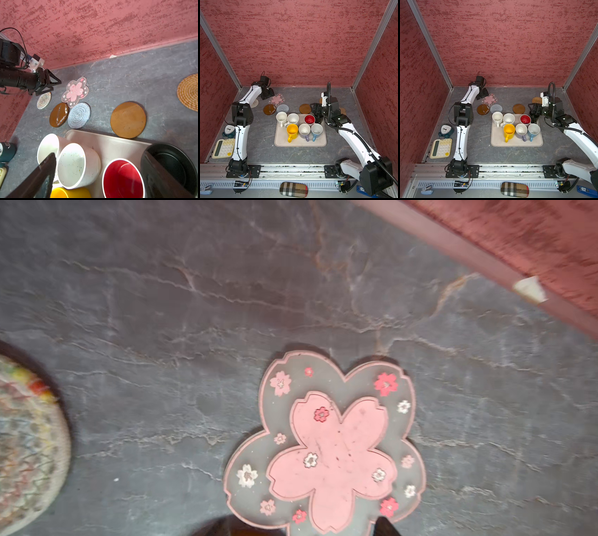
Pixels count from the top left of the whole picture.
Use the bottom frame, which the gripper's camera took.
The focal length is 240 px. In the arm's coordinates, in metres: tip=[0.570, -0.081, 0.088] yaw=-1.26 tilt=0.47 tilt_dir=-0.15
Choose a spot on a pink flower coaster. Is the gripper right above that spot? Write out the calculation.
Pink flower coaster: at (325, 450)
Spot straight below the gripper: (278, 468)
Gap right in the image ≈ 0.035 m
Gap up in the image ≈ 0.010 m
Image right, in the arm's axes = (cos(yaw), sin(yaw)) = (cos(-1.26), sin(-1.26)) = (0.306, -0.952)
Image up, in the arm's axes = (-sin(yaw), cos(yaw)) = (0.952, 0.306)
Move = gap right × image right + gap up × image up = 0.035 × (0.306, -0.952) + 0.010 × (0.952, 0.306) = (0.020, -0.030) m
New position = tip + move = (0.570, -0.081) + (0.020, -0.030) = (0.590, -0.111) m
Distance to move = √(0.020² + (-0.030)²) = 0.036 m
Lined up (within 0.02 m)? 0.036 ≥ 0.02, so no
